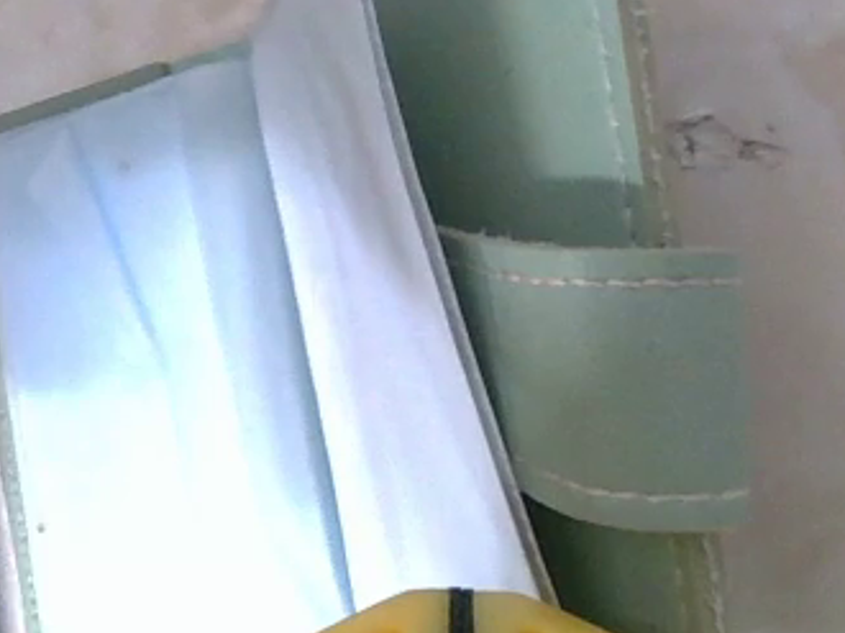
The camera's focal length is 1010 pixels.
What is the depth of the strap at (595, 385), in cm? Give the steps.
Real size ≈ 2.4 cm
Opposite edges: (595, 249), (595, 524)
Size in pixels = 524 − 249 = 275 px
Distance from the camera = focal length × real size ÷ size in pixels = 1010 × 2.4 ÷ 275 = 8.8 cm
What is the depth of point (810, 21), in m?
0.11
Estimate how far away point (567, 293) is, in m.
0.09
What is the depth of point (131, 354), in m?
0.16
